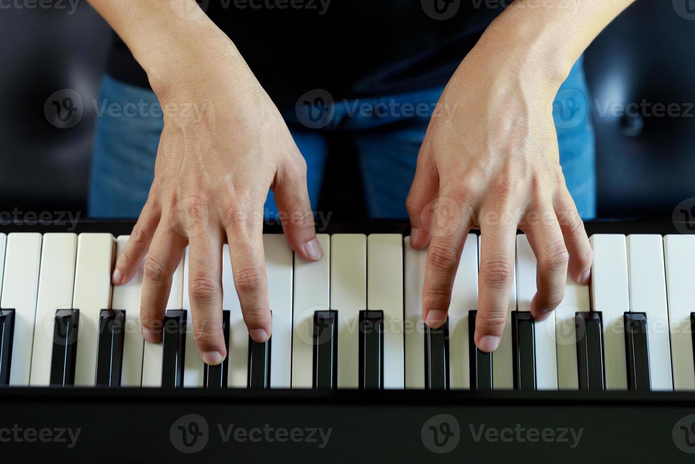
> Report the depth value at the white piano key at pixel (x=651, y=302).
about 17.1in
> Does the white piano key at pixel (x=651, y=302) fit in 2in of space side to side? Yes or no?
yes
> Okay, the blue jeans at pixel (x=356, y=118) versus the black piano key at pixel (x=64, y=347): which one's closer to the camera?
the black piano key
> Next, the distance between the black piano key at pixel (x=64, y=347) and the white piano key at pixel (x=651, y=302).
about 15.0in
